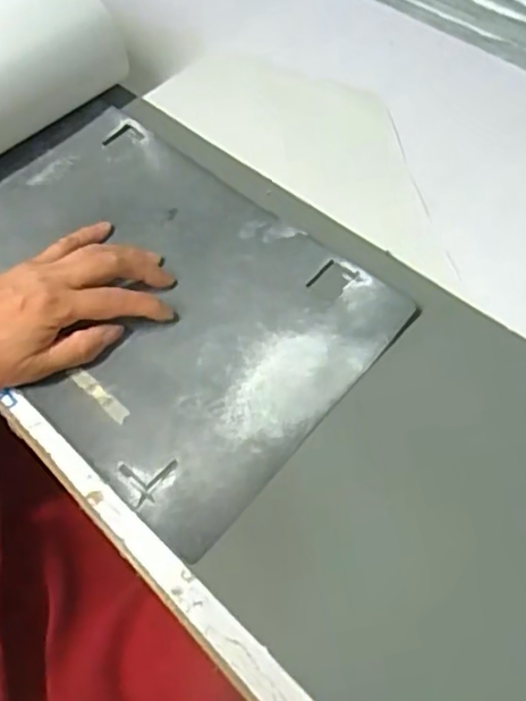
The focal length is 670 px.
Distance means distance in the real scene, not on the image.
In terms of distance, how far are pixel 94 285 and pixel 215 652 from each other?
0.759ft

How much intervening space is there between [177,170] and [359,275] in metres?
0.18

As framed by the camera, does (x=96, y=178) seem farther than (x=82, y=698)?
Yes

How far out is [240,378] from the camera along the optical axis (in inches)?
17.83

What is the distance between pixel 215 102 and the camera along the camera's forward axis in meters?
0.62

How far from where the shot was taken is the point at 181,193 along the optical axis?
537mm

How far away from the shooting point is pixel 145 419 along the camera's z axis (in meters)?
0.44

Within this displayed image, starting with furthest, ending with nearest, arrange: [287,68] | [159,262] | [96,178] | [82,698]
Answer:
1. [287,68]
2. [96,178]
3. [159,262]
4. [82,698]

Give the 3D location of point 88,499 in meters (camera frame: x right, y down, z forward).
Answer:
(-0.106, 0.087, 0.426)

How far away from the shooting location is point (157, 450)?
0.43 meters

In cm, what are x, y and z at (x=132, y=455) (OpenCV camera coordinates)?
(-8.2, 6.2, 43.3)

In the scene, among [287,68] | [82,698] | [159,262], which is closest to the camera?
[82,698]

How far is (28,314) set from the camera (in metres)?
0.44

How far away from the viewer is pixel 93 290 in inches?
17.72

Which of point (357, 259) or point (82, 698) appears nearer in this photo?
point (82, 698)

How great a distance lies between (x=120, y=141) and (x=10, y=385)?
24.0 cm

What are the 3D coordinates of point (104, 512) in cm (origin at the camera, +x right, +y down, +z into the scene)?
(-9.5, 9.3, 42.2)

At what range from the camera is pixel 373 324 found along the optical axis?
466mm

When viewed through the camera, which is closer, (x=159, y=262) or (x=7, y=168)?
(x=159, y=262)

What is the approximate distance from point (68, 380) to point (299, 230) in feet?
0.66

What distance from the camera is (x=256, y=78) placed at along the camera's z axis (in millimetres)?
622

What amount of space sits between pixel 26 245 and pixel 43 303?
10.3 cm

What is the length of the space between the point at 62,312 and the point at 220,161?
0.669 feet
